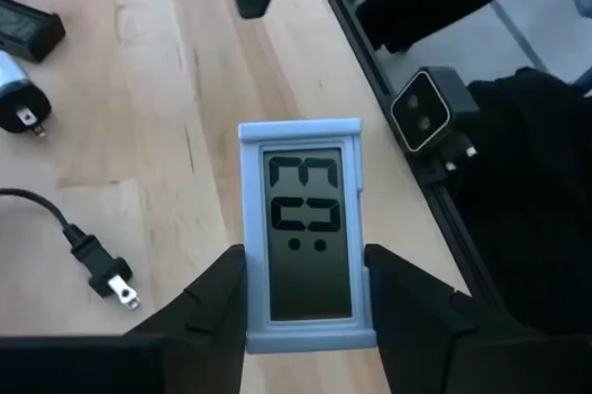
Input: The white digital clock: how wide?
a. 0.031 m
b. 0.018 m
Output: a
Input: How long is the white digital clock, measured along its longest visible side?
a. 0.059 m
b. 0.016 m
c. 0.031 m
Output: a
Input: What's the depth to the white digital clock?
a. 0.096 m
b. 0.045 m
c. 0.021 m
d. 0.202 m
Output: a
